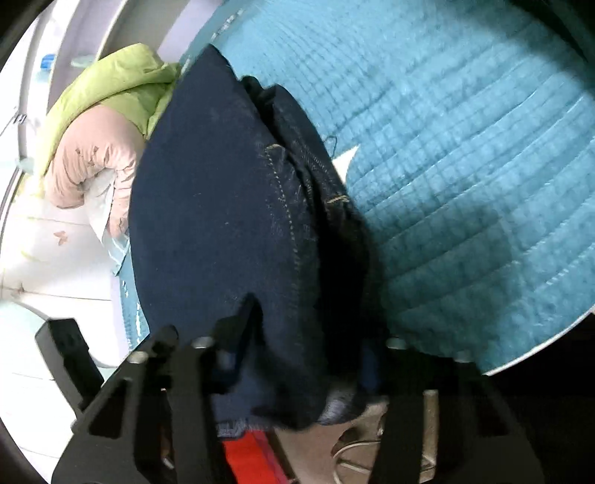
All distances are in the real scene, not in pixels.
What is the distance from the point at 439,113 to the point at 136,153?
2.170ft

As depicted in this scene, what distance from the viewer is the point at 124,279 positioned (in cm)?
79.4

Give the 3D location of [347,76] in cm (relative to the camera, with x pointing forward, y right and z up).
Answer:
(13.9, 3.7, 12.6)

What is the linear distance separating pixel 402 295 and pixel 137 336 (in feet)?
2.709

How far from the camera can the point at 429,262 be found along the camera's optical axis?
0.101 m

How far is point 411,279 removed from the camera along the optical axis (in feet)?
0.352

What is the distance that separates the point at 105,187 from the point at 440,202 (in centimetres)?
83.5

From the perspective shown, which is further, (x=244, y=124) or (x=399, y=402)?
(x=244, y=124)

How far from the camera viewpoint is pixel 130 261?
692 millimetres

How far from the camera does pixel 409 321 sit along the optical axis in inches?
4.14

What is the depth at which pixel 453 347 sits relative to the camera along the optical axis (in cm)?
8.7

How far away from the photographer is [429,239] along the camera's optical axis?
0.102m

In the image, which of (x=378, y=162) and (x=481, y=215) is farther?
(x=378, y=162)

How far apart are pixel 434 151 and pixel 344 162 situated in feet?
0.192

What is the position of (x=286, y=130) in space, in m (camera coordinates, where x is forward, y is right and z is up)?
(0.142, -0.008, 0.076)

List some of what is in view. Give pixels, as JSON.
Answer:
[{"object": "pale tiled floor", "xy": [56, 261]}, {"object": "rolled-up pink quilt", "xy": [93, 160]}]

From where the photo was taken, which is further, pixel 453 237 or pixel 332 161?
pixel 332 161

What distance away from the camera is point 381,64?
11.9cm
